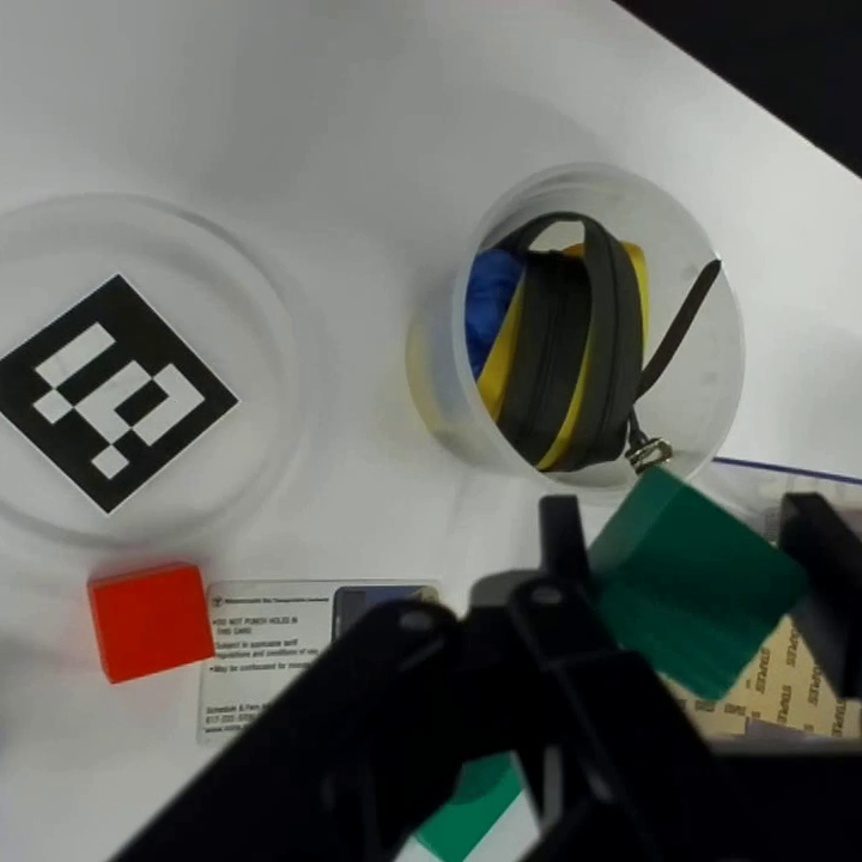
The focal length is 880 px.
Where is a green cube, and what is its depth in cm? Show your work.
Pixel: (699, 587)
Opposite edges: (604, 525), (763, 643)
Apparent size = sqrt((763 - 604)^2 + (643 - 525)^2) = 198 px
True size: about 3.4 cm
Depth = focal length * true size / apparent size = 880 * 3.4 / 198 = 15.1 cm
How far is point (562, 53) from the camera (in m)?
0.381
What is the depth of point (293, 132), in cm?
31.8
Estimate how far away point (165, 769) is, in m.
0.282
